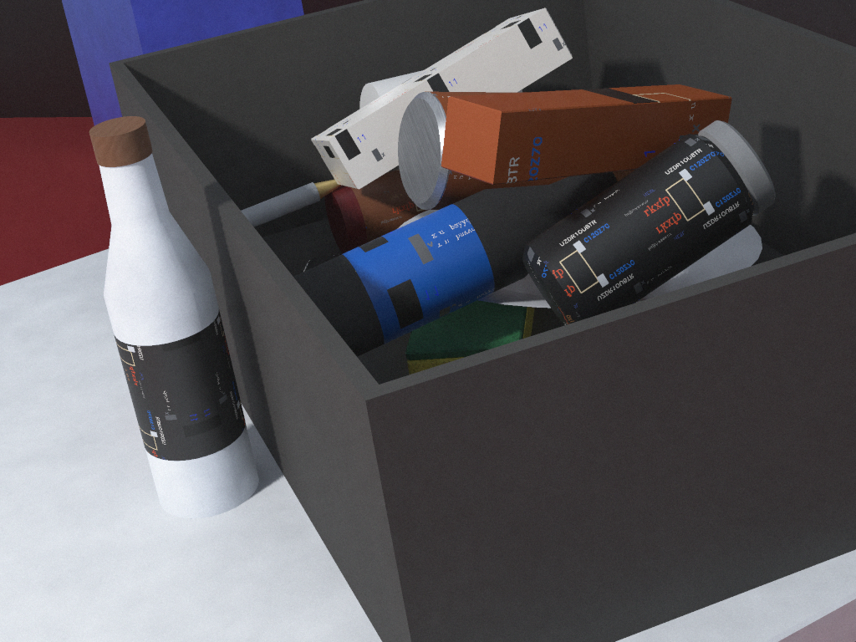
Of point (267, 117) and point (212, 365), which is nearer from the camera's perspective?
point (212, 365)

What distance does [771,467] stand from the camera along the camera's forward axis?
0.715 meters

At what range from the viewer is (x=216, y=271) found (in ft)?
2.998

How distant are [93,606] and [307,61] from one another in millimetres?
521

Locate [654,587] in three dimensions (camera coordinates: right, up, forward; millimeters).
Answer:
(108, -127, 717)

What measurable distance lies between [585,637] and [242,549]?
21.8 centimetres

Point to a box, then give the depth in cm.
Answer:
[571, 129], 84.1 cm

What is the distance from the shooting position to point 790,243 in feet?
3.417

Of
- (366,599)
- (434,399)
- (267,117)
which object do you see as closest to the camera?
(434,399)

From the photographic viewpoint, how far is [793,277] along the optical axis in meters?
0.676

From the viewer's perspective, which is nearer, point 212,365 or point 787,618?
point 787,618

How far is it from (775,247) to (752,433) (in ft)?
1.269

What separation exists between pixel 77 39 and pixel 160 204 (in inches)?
94.25

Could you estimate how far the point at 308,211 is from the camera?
48.30 inches

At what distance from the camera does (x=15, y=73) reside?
4.613 metres

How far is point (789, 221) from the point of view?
1.034 m

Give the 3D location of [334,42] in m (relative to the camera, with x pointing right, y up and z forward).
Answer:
(-0.073, 0.219, 1.179)

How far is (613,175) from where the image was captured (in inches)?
36.54
